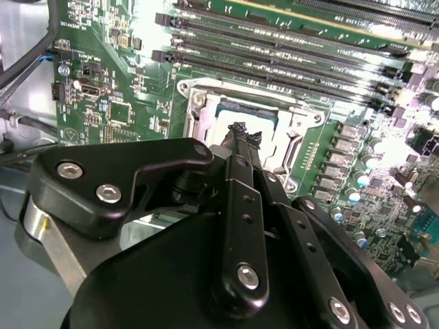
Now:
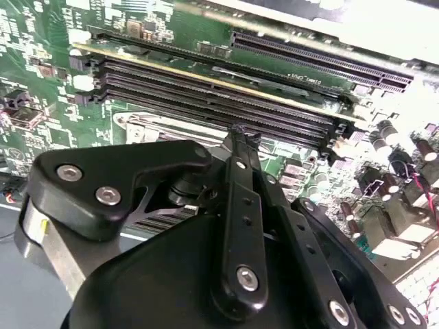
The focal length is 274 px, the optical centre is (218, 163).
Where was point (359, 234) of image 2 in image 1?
[419, 208]
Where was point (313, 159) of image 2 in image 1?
[367, 122]
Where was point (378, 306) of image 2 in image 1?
on the gripper
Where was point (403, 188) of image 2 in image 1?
out of view
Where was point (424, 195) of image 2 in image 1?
out of view
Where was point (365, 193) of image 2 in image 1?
[422, 156]
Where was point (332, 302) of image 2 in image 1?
on the gripper
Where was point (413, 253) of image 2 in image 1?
out of view
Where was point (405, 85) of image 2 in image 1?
out of view
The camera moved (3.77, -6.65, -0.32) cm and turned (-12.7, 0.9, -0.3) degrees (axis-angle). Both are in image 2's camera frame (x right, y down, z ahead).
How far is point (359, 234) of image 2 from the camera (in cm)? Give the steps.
Same point in image 1: (419, 208)
Lens distortion: small
Corrected for the turn = (419, 208) rotated by (12.7, -0.9, 0.3) degrees = (410, 148)
Shift in y = 148 - 234 = -86 px
Pixels from centre = 148 - 163 = -15 px
Depth = (focal length × move down - pixels from centre × move ahead) / shift = (274 × (-6.65) - (-15) × (-0.32)) / (-86) = (-1822.1 - 4.8) / (-86) = -1826.9 / (-86) = 21.2 cm
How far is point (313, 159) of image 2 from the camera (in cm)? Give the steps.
Same point in image 1: (367, 122)
Lens distortion: small
Corrected for the turn = (367, 122) rotated by (12.7, -0.9, 0.3) degrees = (371, 58)
Shift in y = 58 - 159 = -101 px
Pixels from centre = 58 - 163 = -105 px
Depth = (focal length × move down - pixels from centre × move ahead) / shift = (274 × (-6.65) - (-105) × (-0.32)) / (-101) = (-1822.1 - 33.6) / (-101) = -1855.7 / (-101) = 18.4 cm
